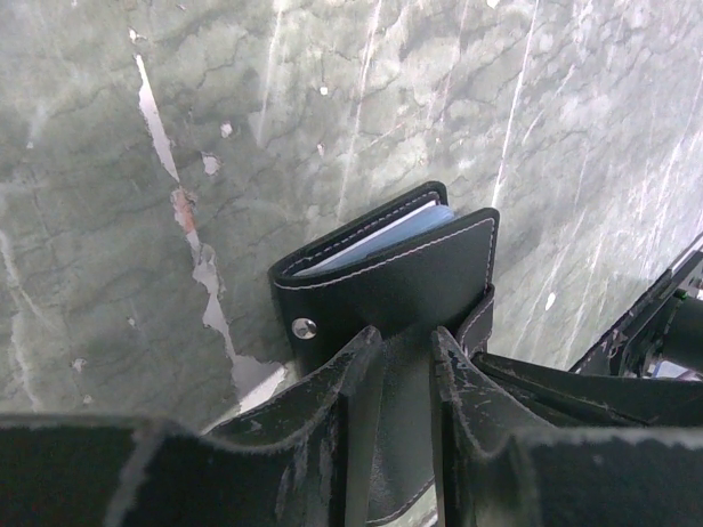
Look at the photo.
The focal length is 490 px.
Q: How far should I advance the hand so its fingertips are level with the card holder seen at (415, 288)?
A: roughly 1.4 centimetres
